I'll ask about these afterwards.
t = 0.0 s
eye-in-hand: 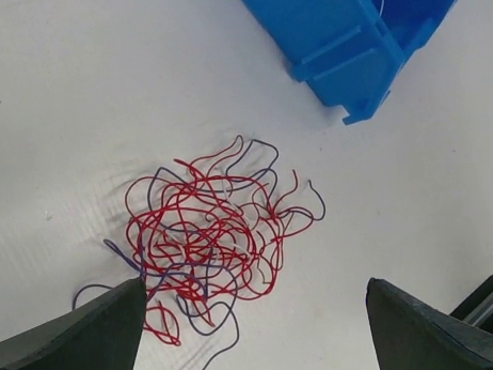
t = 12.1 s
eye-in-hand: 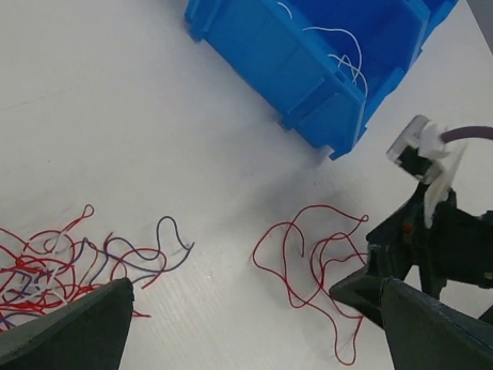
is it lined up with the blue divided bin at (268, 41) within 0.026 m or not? No.
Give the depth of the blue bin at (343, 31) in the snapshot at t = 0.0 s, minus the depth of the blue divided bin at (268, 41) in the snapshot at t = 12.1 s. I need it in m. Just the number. -0.071
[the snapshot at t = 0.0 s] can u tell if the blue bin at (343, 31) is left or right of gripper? right
